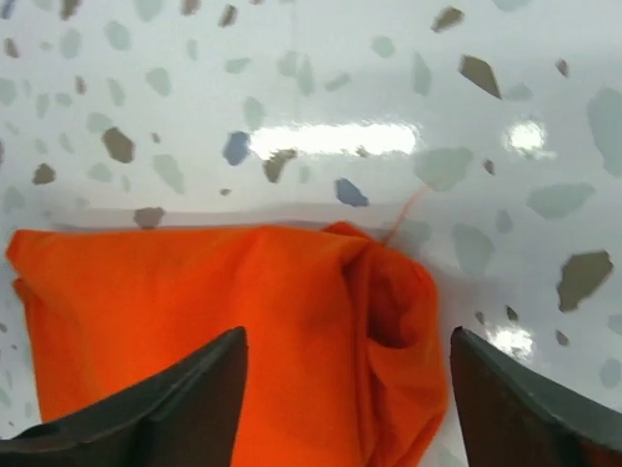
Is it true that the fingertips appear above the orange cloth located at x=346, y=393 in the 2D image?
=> yes
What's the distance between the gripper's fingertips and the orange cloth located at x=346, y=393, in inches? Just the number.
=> 1.4
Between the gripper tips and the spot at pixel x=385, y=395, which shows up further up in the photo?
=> the gripper tips
